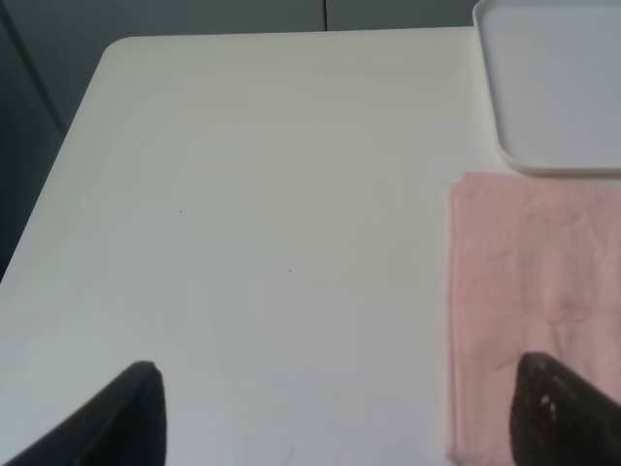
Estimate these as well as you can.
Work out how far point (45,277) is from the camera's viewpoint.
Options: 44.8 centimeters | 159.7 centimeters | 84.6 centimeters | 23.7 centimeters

44.8 centimeters

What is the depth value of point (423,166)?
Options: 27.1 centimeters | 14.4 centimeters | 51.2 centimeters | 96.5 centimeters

51.2 centimeters

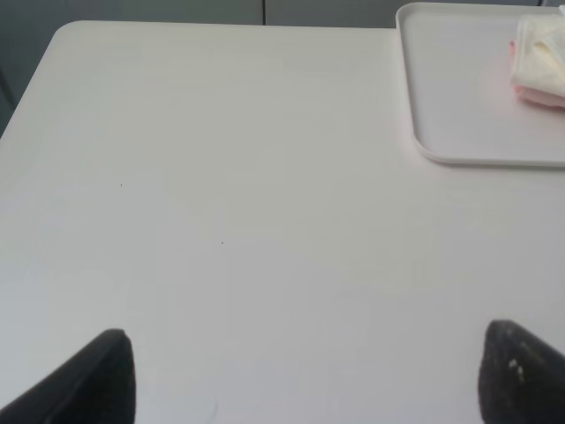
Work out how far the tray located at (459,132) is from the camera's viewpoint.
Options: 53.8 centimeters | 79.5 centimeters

53.8 centimeters

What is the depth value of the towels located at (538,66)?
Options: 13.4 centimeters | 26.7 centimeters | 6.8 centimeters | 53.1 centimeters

53.1 centimeters

